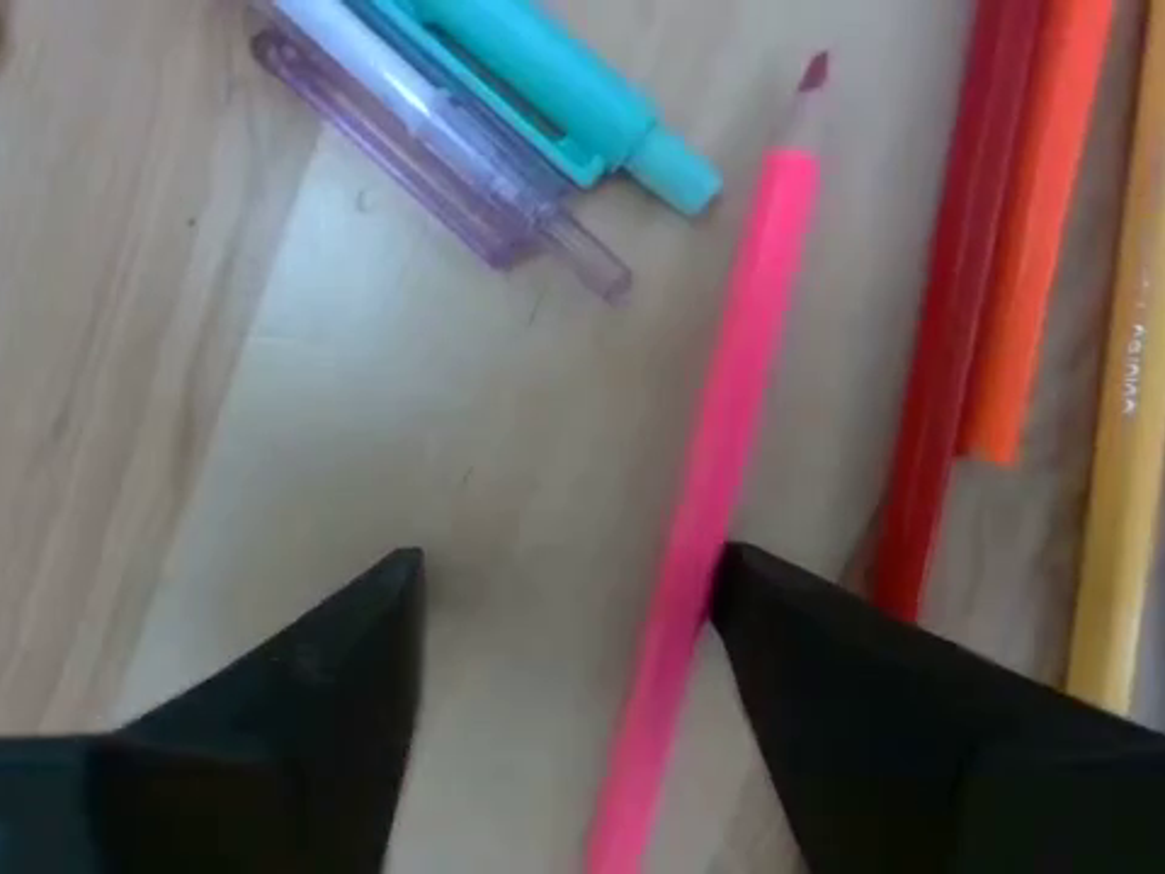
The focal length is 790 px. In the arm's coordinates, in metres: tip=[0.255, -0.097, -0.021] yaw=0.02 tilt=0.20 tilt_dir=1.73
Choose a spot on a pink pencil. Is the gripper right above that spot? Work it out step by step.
Pink pencil: pixel (722, 438)
Going straight down, the gripper lands at: (570, 581)
Gap right in the picture ≈ 0.016 m
Gap up in the picture ≈ 0.022 m
Picture right, in the arm's axes = (cos(yaw), sin(yaw)) = (cos(0.02), sin(0.02)) = (1.000, 0.020)
Picture up, in the arm's axes = (-sin(yaw), cos(yaw)) = (-0.020, 1.000)
Move = gap right × picture right + gap up × picture up = 0.016 × (1.000, 0.020) + 0.022 × (-0.020, 1.000) = (0.016, 0.022) m
Target = tip + move = (0.255, -0.097) + (0.016, 0.022) = (0.271, -0.075) m
Distance to move = √(0.016² + 0.022²) = 0.027 m
Lined up (within 0.02 m)? 0.027 ≥ 0.02, so no
